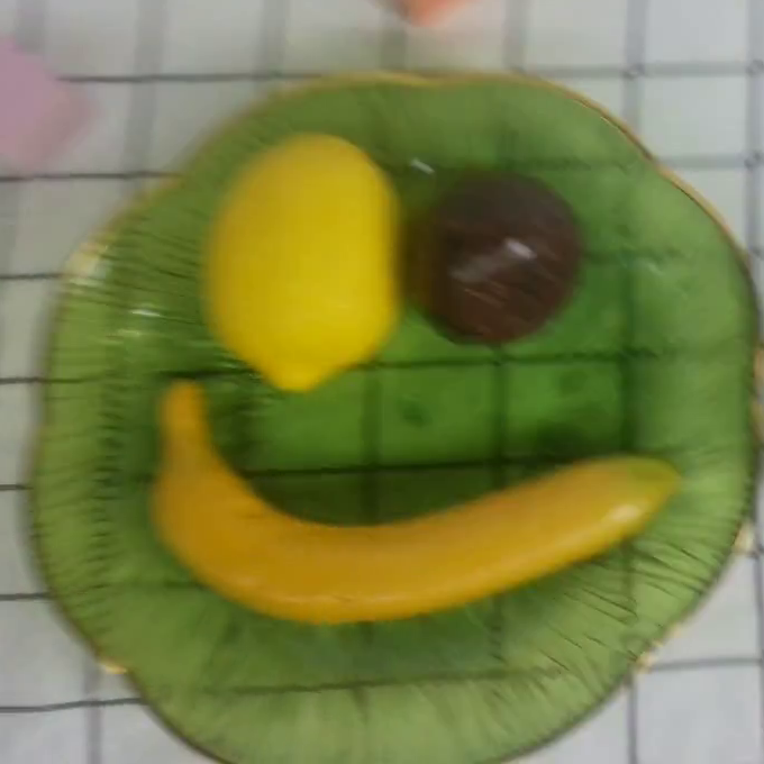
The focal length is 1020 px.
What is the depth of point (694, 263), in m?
0.370
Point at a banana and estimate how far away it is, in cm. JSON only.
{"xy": [308, 571], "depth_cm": 32.1}
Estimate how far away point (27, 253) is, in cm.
39.6
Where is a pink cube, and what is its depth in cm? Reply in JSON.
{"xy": [14, 110], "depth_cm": 37.7}
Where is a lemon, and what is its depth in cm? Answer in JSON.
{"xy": [303, 290], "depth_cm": 31.1}
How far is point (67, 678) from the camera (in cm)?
37.3
